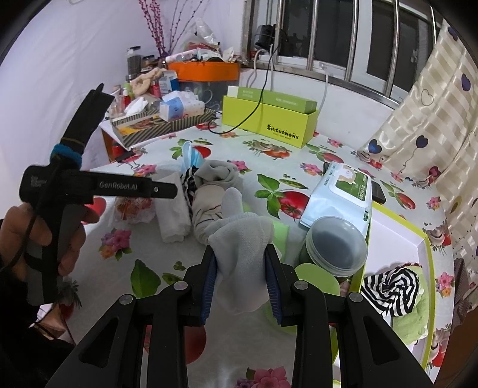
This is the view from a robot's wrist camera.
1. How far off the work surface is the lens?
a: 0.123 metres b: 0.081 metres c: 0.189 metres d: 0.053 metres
c
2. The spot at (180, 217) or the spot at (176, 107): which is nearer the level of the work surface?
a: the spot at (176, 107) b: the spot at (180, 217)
b
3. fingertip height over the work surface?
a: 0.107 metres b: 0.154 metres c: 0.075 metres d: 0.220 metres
c
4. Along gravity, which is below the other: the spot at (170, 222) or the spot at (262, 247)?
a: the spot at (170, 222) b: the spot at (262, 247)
a
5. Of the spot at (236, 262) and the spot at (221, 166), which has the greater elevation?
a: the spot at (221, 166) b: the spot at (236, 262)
b
